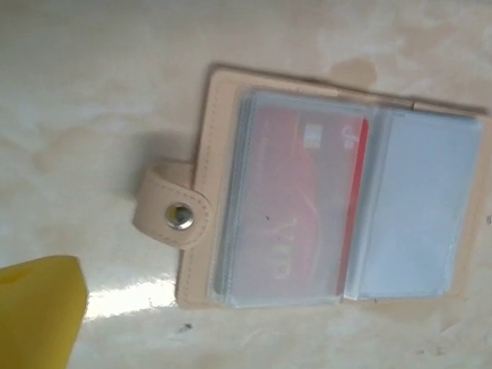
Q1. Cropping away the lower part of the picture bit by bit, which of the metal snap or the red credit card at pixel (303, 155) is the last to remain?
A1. The red credit card

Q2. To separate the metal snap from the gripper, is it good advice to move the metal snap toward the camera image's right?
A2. No

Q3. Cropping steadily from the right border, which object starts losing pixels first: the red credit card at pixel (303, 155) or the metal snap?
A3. The red credit card

